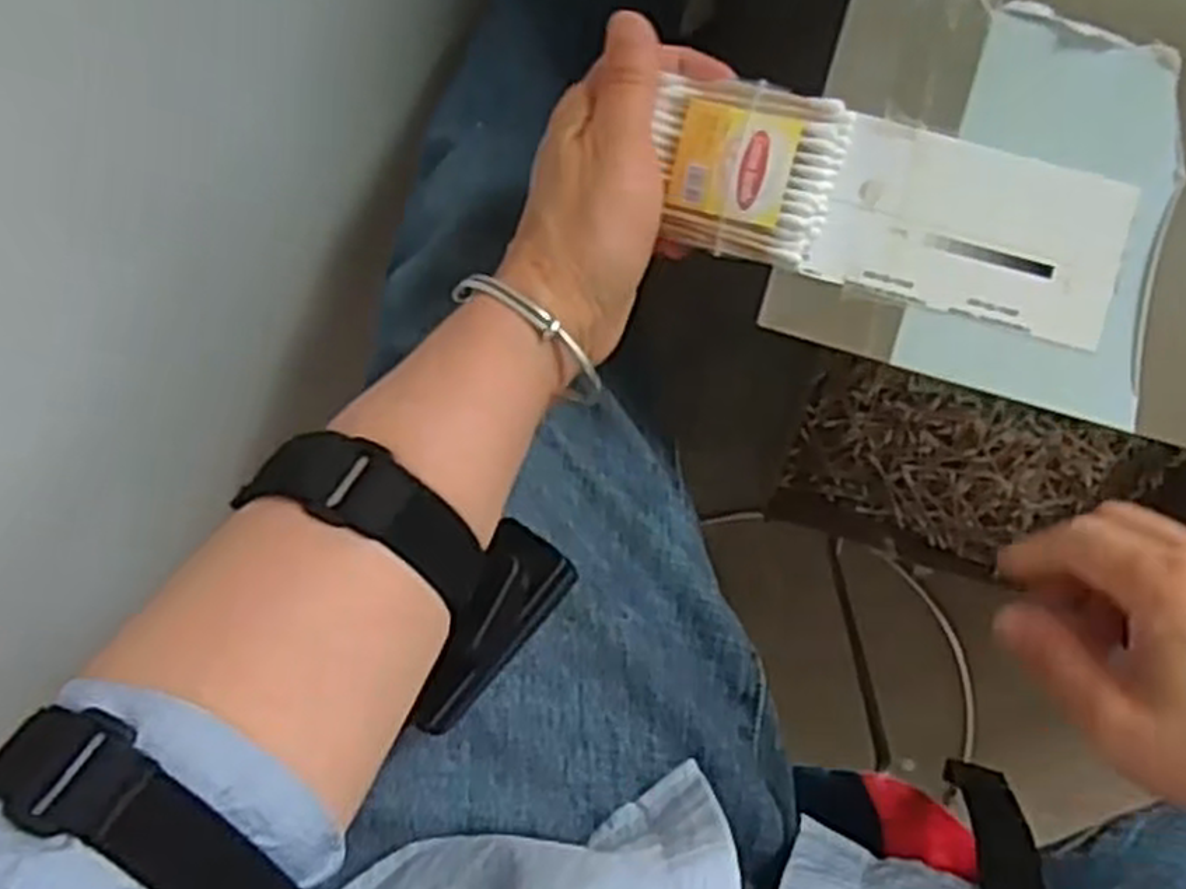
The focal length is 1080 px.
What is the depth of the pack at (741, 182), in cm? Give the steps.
Edges: (653, 130), (842, 164)
Real size ≈ 7.1 cm
Size in pixels = √((842 - 653)² + (164 - 130)²) = 192 px
Depth = focal length × real size / size in pixels = 1080 × 7.1 / 192 = 39.9 cm
